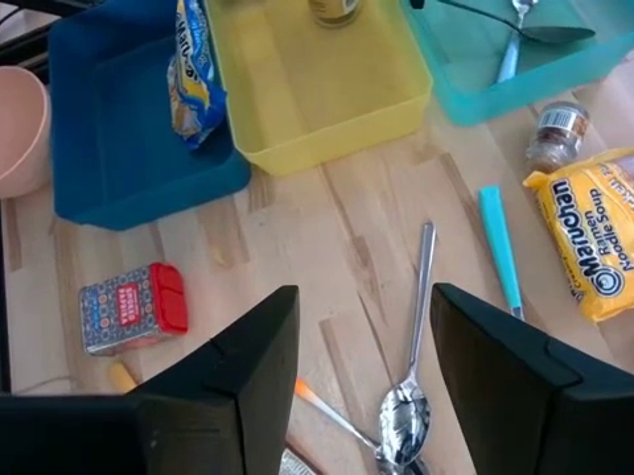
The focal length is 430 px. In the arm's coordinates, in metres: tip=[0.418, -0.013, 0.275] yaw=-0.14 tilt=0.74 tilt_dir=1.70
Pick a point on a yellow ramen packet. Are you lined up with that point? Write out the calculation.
Yellow ramen packet: at (633, 244)
Spot straight below the gripper: (423, 364)
Gap right in the picture ≈ 0.166 m
Gap up in the picture ≈ 0.085 m
Picture right, in the arm's axes = (cos(yaw), sin(yaw)) = (cos(-0.14), sin(-0.14)) = (0.990, -0.140)
Picture up, in the arm's axes = (-sin(yaw), cos(yaw)) = (0.140, 0.990)
Move = gap right × picture right + gap up × picture up = 0.166 × (0.990, -0.140) + 0.085 × (0.140, 0.990) = (0.176, 0.061) m
New position = tip + move = (0.418, -0.013) + (0.176, 0.061) = (0.594, 0.048) m
Length of the move = √(0.176² + 0.061²) = 0.186 m
Lined up (within 0.02 m)? 0.186 ≥ 0.02, so no
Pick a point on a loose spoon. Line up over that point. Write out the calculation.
Loose spoon: at (411, 383)
Spot straight below the gripper: (423, 364)
Gap right in the picture ≈ -0.010 m
Gap up in the picture ≈ -0.016 m
Picture right, in the arm's axes = (cos(yaw), sin(yaw)) = (cos(-0.14), sin(-0.14)) = (0.990, -0.140)
Picture up, in the arm's axes = (-sin(yaw), cos(yaw)) = (0.140, 0.990)
Move = gap right × picture right + gap up × picture up = -0.010 × (0.990, -0.140) + (-0.016) × (0.140, 0.990) = (-0.012, -0.014) m
New position = tip + move = (0.418, -0.013) + (-0.012, -0.014) = (0.406, -0.027) m
Length of the move = √((-0.012)² + (-0.014)²) = 0.018 m
Lined up already (within 0.02 m)? 0.018 < 0.02, so yes
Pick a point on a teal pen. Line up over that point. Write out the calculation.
Teal pen: at (499, 251)
Spot straight below the gripper: (423, 364)
Gap right in the picture ≈ 0.072 m
Gap up in the picture ≈ 0.094 m
Picture right, in the arm's axes = (cos(yaw), sin(yaw)) = (cos(-0.14), sin(-0.14)) = (0.990, -0.140)
Picture up, in the arm's axes = (-sin(yaw), cos(yaw)) = (0.140, 0.990)
Move = gap right × picture right + gap up × picture up = 0.072 × (0.990, -0.140) + 0.094 × (0.140, 0.990) = (0.084, 0.083) m
New position = tip + move = (0.418, -0.013) + (0.084, 0.083) = (0.502, 0.070) m
Length of the move = √(0.084² + 0.083²) = 0.118 m
Lined up already (within 0.02 m)? 0.118 ≥ 0.02, so no
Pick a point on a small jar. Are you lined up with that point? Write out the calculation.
Small jar: at (558, 126)
Spot straight below the gripper: (423, 364)
Gap right in the picture ≈ 0.129 m
Gap up in the picture ≈ 0.195 m
Picture right, in the arm's axes = (cos(yaw), sin(yaw)) = (cos(-0.14), sin(-0.14)) = (0.990, -0.140)
Picture up, in the arm's axes = (-sin(yaw), cos(yaw)) = (0.140, 0.990)
Move = gap right × picture right + gap up × picture up = 0.129 × (0.990, -0.140) + 0.195 × (0.140, 0.990) = (0.155, 0.175) m
New position = tip + move = (0.418, -0.013) + (0.155, 0.175) = (0.573, 0.162) m
Length of the move = √(0.155² + 0.175²) = 0.234 m
Lined up (within 0.02 m)? 0.234 ≥ 0.02, so no
